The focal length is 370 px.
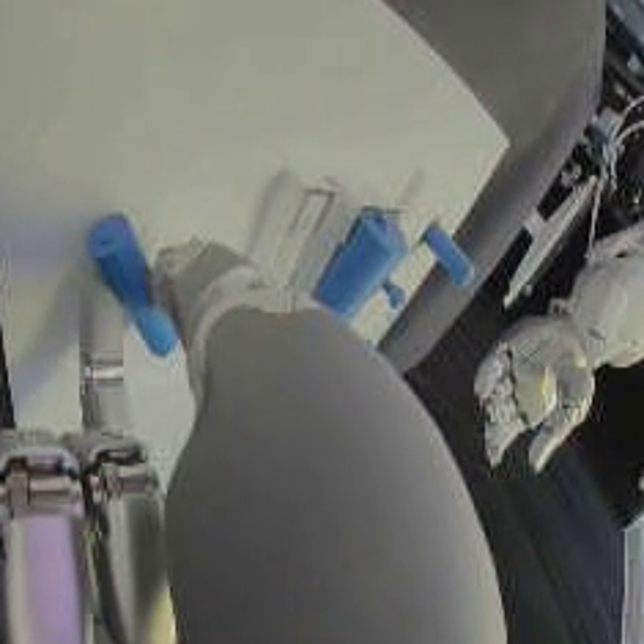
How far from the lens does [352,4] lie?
5.13 inches

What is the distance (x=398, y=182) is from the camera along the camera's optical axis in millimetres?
232

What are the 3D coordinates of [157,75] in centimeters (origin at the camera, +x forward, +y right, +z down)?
(9.3, -4.2, -5.8)

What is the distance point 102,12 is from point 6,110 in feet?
0.102

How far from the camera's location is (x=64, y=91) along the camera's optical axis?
2.90 inches

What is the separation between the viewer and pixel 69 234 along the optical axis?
9.6 centimetres

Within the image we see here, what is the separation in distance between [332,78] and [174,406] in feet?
0.514

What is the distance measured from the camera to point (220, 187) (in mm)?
135

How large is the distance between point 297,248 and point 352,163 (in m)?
0.047

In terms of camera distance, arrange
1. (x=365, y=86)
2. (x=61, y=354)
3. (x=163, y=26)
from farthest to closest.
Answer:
(x=365, y=86) → (x=61, y=354) → (x=163, y=26)

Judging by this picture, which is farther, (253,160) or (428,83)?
(428,83)

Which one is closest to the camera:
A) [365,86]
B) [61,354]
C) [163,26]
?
[163,26]

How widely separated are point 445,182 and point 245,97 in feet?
0.669

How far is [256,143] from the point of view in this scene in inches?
5.36

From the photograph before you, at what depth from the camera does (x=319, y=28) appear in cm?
12.7

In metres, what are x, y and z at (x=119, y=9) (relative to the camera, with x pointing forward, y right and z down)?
(0.074, -0.044, -0.066)

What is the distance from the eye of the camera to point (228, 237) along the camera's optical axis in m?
0.155

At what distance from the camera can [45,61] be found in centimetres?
6.6

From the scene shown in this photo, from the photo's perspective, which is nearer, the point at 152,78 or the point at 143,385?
the point at 152,78

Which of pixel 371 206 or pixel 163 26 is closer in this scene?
pixel 163 26

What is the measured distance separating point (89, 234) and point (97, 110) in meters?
0.034

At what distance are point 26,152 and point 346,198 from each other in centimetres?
13.3

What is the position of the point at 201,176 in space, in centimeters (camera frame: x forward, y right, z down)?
(12.6, -4.0, -4.2)
